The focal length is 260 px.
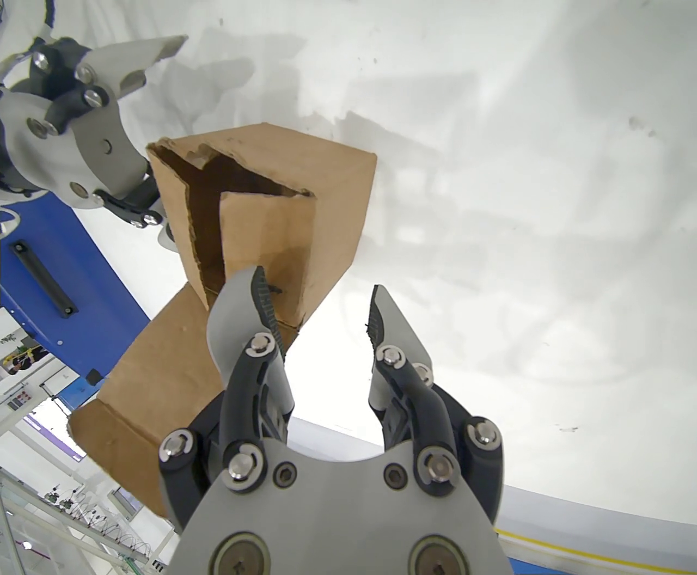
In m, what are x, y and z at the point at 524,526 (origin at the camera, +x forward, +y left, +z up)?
(1.622, -1.263, -1.583)

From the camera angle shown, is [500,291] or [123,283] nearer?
[500,291]

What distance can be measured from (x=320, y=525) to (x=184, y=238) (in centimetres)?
12.9

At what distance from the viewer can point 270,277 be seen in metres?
0.136

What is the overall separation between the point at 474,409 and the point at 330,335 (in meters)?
0.151

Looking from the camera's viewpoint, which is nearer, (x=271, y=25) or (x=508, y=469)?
(x=271, y=25)

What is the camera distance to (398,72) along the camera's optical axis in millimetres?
124

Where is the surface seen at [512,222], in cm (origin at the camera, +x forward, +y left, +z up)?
(14.0, -9.5, 4.0)

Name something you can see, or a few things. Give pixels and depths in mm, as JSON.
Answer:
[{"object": "carton", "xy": [277, 228], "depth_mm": 115}]

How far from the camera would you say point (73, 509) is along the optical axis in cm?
504.0

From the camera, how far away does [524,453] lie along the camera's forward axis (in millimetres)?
240

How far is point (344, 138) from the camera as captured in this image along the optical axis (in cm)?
15.4

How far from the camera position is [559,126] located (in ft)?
0.357

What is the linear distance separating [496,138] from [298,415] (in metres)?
0.427

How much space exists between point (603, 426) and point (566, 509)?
6.353 feet

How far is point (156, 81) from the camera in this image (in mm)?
185

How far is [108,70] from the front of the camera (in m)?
0.117

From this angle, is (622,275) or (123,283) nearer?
(622,275)
